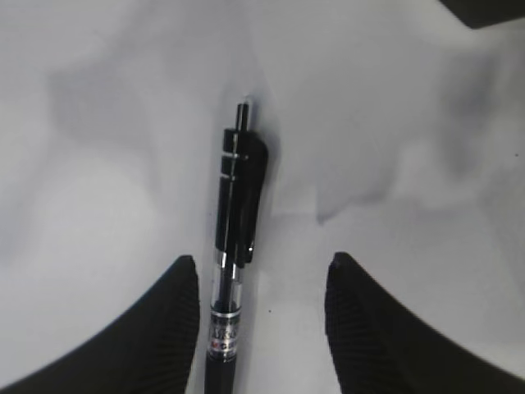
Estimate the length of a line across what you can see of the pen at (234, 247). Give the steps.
True span ≈ 1.3 cm
Endpoints: (215, 246), (252, 249)
Span in the image = √((252 − 215)² + (249 − 246)²) = 37 px
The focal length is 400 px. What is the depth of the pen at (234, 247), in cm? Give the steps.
Distance from the camera = focal length × true span / span in the image = 400 × 1.3 / 37 = 14.1 cm
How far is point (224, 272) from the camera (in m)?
0.14
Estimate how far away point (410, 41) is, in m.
0.14
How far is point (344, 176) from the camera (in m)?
0.15
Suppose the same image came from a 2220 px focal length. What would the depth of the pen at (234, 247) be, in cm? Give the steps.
Distance from the camera = focal length × true span / span in the image = 2220 × 1.3 / 37 = 78.0 cm
